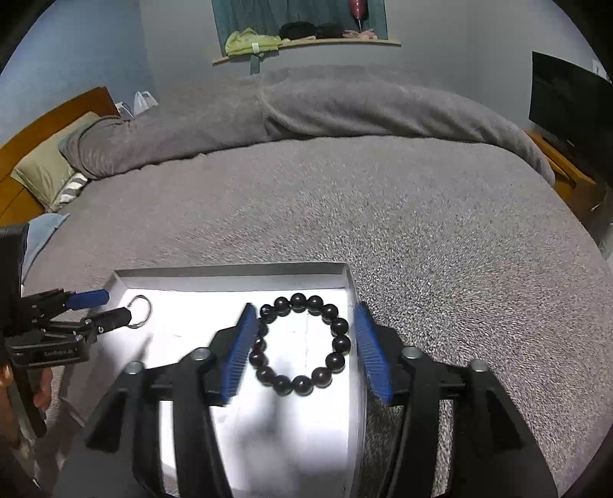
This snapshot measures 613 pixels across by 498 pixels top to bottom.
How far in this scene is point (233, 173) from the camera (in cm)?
42.8

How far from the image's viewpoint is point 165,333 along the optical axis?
0.661 ft

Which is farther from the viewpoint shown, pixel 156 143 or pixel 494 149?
pixel 156 143

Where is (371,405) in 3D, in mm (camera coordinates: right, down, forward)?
(48, 109, 136)

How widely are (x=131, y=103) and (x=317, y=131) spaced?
76.70 inches

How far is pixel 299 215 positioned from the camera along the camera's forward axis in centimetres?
30.2

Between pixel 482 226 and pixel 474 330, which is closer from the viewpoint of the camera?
pixel 474 330

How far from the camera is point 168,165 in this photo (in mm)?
562

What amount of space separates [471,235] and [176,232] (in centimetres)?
40.4

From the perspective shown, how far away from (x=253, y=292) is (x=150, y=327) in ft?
0.417

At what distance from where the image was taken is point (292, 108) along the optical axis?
481 millimetres

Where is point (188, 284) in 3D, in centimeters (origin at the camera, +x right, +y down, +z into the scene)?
(-12.1, 3.5, 22.7)

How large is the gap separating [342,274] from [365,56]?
82.90 inches

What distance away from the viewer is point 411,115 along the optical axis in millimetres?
427

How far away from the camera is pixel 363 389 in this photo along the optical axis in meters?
0.121

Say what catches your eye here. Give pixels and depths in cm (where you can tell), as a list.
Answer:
- rolled grey duvet (306, 106): 47.5 cm
- dark screen (567, 110)
- black bead bracelet (301, 343)

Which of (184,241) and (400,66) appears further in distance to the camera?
(400,66)

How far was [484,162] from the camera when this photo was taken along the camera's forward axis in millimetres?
345
